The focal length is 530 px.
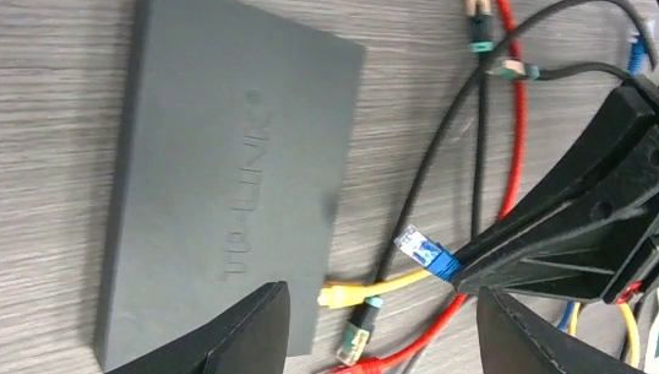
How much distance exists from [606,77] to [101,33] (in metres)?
0.372

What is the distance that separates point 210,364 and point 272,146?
164 mm

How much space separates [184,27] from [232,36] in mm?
19

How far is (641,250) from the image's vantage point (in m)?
0.233

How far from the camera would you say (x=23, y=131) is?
21.7 centimetres

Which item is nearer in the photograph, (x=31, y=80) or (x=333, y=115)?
(x=31, y=80)

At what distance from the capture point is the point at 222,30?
22.4 centimetres

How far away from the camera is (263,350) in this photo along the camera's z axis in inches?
4.65

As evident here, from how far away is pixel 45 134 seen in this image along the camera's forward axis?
221 millimetres

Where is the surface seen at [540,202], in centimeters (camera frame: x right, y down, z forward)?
(10.3, 0.8, 24.9)

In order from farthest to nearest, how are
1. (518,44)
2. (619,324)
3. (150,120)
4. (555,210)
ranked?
1. (619,324)
2. (518,44)
3. (555,210)
4. (150,120)

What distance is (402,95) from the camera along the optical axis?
1.017 feet

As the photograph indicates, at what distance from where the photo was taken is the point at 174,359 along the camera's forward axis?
0.089 meters

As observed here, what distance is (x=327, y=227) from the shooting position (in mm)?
267

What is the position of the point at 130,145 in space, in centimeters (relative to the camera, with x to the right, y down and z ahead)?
(-7.5, -1.5, 21.4)

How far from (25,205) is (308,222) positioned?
0.116m

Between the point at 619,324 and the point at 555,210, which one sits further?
the point at 619,324

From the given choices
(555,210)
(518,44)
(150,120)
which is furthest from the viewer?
(518,44)

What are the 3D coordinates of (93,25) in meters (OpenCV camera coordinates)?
(-0.091, -0.063, 0.224)

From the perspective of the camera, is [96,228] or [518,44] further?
[518,44]

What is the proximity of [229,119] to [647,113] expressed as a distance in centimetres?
18.0

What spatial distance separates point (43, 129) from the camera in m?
0.220

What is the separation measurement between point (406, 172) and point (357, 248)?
0.181 feet
